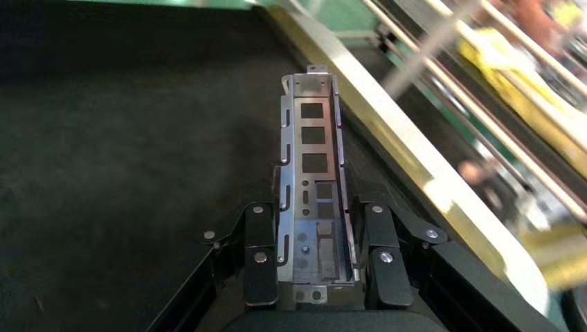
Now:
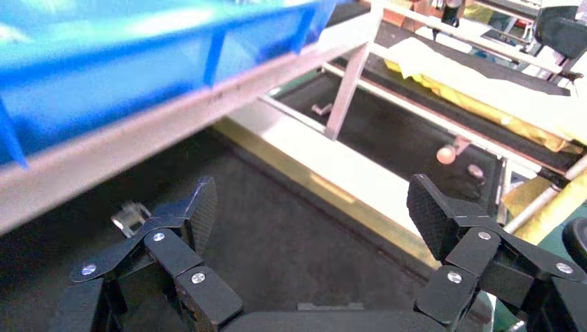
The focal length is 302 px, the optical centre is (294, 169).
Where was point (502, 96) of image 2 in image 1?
[579, 125]
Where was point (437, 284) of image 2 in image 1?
on the gripper
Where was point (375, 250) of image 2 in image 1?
hidden
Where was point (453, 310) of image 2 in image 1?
on the gripper
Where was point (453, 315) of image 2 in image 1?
on the gripper
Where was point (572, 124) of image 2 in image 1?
out of view
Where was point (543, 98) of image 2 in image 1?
out of view
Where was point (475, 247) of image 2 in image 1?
on the gripper
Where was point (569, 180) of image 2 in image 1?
out of view
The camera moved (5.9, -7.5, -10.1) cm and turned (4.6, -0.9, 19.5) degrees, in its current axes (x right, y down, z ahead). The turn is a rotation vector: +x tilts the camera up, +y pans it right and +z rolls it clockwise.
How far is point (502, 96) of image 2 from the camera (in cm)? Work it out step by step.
Match in image 1: (579, 125)
Lens distortion: small
Without the rotation = (579, 125) rotated by (-4.6, 0.9, -19.5) degrees = (555, 56)
Shift in x = 555 - 502 = 53 px
Pixels from centre = 555 - 294 = 261 px
Depth = (focal length * move right - pixels from centre * move ahead) / shift = (302 * 5.9 - 261 * (-10.1)) / 53 = (1781.8 - (-2636.1)) / 53 = 4417.9 / 53 = 83.4 cm
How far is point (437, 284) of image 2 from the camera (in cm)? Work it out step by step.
Match in image 1: it moves with the camera, so can't triangulate
Depth by eye: about 8.1 cm
